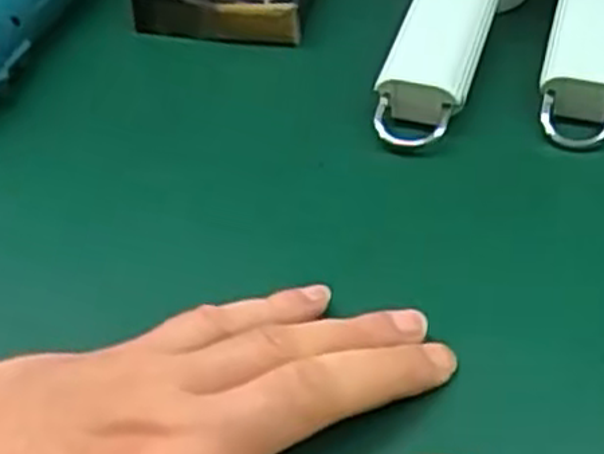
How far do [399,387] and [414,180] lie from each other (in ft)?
0.488

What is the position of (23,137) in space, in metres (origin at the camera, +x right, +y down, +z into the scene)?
(-0.136, -0.044, 0.463)

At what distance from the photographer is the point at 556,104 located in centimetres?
41.7

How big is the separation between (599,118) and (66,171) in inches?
10.14

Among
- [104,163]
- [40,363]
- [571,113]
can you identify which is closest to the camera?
[40,363]

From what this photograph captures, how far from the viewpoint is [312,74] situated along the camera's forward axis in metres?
0.471

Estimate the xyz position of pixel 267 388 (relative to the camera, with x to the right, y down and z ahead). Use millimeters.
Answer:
(-10, 47, 274)

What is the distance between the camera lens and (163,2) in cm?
48.0

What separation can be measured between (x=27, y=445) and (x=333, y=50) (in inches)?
11.03

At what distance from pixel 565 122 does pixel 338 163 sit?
10.9cm

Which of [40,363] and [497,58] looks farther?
[497,58]

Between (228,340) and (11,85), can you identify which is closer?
(228,340)

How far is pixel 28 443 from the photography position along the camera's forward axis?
261 mm

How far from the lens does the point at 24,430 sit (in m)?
0.266

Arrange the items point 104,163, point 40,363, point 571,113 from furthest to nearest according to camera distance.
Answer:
point 104,163, point 571,113, point 40,363

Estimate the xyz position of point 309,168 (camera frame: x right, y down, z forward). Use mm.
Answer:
(4, -28, 434)

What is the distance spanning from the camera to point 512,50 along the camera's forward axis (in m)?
0.470

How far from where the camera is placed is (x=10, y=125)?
0.458 meters

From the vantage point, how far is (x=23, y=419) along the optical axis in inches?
10.59

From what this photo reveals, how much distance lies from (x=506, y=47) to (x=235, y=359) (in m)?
0.266

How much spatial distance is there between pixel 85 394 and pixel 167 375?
0.077ft

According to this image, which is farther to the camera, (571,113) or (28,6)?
(28,6)

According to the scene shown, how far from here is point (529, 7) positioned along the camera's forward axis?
0.489 metres
